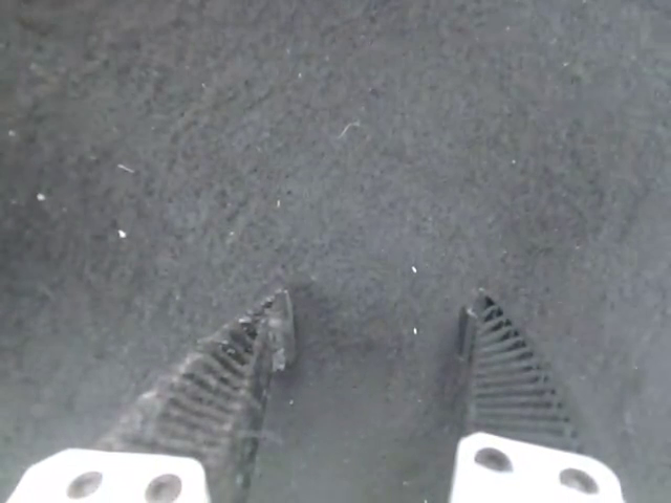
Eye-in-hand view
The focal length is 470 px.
How much further from the lens than the spot at pixel column 466, row 487 is the spot at pixel column 593, row 101?
[A] 69 mm
[B] 116 mm
Answer:
A
Looking at this photo, what's the depth of the spot at pixel column 418, row 287?
[A] 136 mm
[B] 95 mm
[C] 66 mm
[D] 46 mm
Answer:
A
Does the spot at pixel column 74, row 36 appear closer to the camera than the spot at pixel column 442, row 224 in this picture?
[A] Yes
[B] No
Answer:
A
the depth at the spot at pixel column 81, row 23?
[A] 37 mm
[B] 63 mm
[C] 109 mm
Answer:
C
Does the spot at pixel column 255, row 274 lie beyond 200 mm of the camera?
[A] No
[B] Yes
Answer:
A
